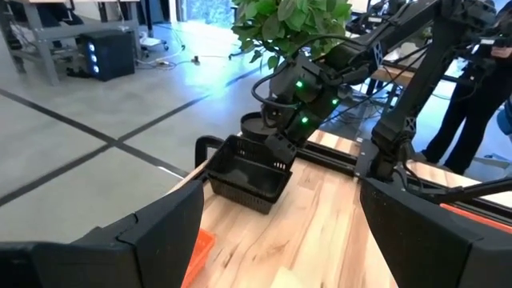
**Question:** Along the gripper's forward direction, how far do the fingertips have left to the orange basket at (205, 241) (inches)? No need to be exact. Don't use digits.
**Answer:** Nine inches

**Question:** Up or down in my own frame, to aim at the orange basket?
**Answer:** Down

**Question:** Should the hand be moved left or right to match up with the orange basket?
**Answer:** Left

